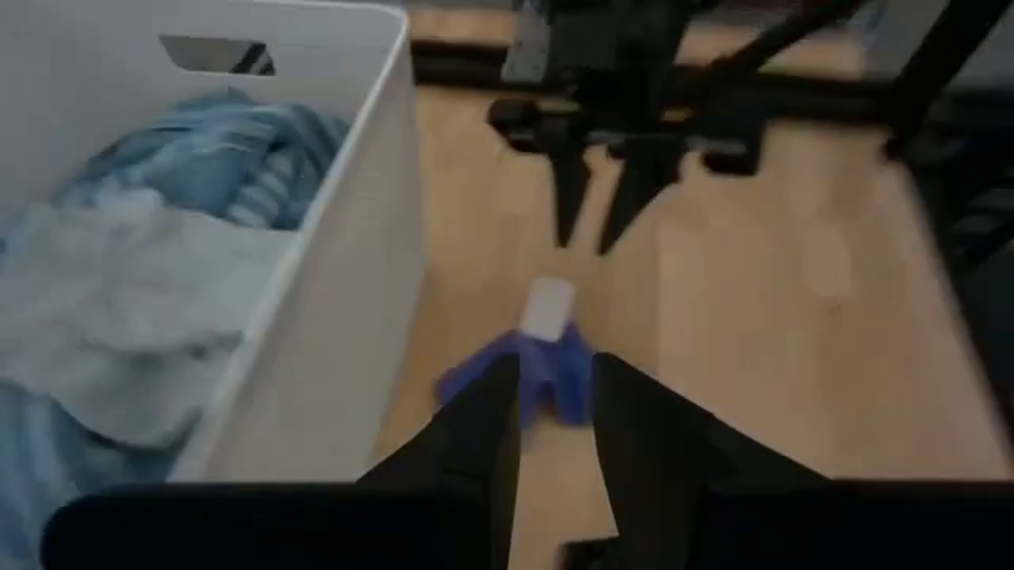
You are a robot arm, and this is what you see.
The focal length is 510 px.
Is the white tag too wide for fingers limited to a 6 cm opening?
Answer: No
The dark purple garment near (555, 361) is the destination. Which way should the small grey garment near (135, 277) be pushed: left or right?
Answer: Right
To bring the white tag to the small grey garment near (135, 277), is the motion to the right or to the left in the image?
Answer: Left
